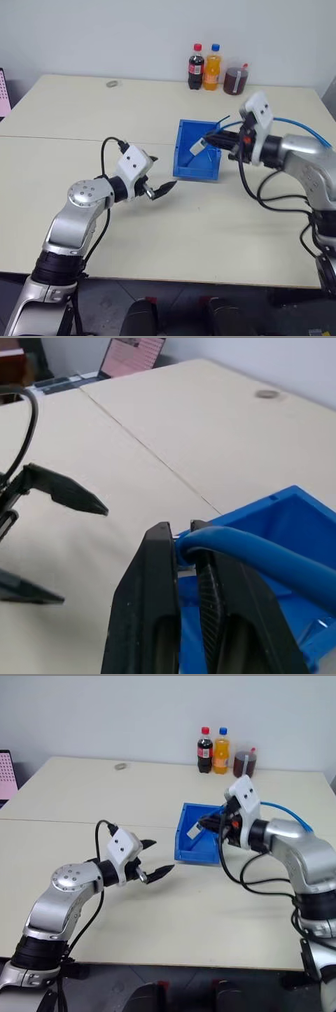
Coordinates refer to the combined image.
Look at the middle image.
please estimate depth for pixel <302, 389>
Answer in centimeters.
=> 63.5 centimeters
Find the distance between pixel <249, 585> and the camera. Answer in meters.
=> 0.066 meters
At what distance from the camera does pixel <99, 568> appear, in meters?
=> 0.296 meters
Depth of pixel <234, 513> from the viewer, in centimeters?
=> 24.0 centimeters
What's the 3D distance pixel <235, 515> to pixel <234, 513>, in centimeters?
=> 0.2 centimeters
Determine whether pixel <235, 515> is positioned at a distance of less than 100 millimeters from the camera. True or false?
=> False
